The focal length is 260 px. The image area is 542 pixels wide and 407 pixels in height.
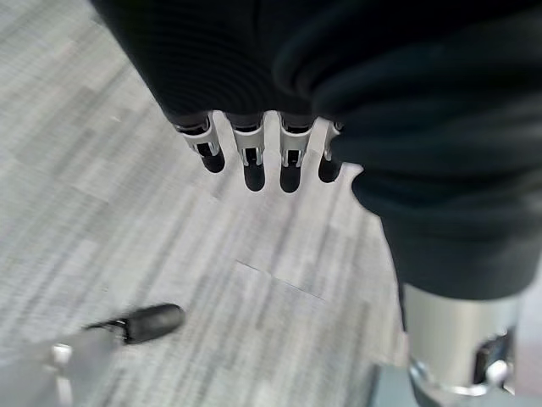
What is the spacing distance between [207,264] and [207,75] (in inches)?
21.70

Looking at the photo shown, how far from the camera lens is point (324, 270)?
68.1 cm

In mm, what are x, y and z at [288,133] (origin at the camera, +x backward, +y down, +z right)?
(-150, -49, 7)

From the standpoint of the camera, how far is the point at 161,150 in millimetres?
614

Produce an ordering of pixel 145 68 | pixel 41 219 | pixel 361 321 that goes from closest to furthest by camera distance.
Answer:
pixel 145 68 → pixel 41 219 → pixel 361 321

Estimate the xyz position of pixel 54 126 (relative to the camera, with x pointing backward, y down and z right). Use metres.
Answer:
(-0.559, -0.196, -0.467)

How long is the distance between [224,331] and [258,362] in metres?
0.100

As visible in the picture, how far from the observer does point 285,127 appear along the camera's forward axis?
135mm

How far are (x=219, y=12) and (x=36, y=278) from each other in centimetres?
62.1

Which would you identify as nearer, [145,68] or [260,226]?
[145,68]

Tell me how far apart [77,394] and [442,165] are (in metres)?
0.366

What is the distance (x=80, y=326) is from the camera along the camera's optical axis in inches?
19.06

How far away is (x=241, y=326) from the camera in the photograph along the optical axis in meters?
0.575

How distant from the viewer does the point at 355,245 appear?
2.430ft

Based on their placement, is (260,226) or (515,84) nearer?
(515,84)

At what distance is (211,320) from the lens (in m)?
0.558

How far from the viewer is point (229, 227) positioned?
61.9 cm

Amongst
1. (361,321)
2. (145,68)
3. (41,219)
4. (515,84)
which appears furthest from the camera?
(361,321)

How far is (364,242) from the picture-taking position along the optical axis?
2.480 feet

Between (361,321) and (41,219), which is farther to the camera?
(361,321)

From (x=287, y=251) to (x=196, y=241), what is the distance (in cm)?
21.8

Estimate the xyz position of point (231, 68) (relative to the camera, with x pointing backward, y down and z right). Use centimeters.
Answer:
(-6.2, -3.5, -1.0)

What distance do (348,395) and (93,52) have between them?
1.003 metres
